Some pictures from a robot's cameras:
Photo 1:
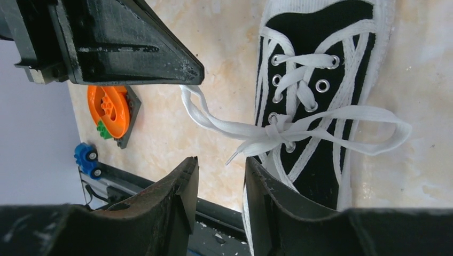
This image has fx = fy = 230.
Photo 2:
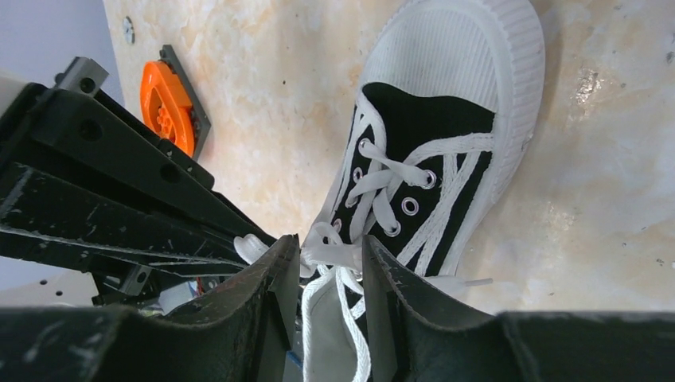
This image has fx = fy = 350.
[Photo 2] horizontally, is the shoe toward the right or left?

Right

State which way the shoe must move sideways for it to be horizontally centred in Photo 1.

Left

